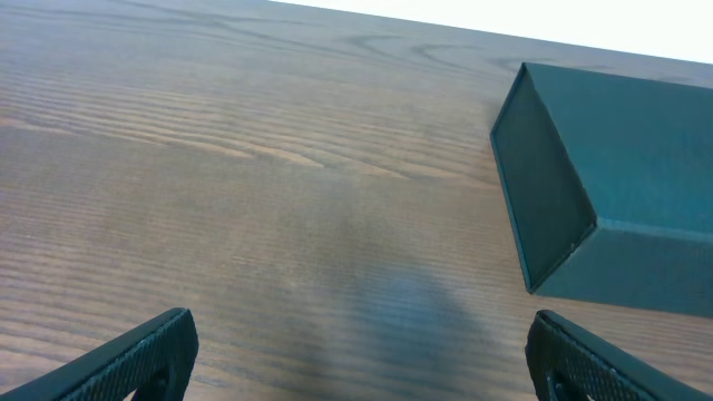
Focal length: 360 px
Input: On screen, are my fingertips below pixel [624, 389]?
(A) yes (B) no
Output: (B)
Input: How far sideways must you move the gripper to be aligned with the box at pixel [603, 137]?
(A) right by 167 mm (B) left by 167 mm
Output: (A)
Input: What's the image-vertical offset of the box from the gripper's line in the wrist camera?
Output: Up by 4 mm.
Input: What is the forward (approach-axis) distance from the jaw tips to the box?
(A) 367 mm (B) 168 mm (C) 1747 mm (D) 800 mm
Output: (B)
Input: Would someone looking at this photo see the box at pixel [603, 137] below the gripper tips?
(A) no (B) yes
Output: (A)
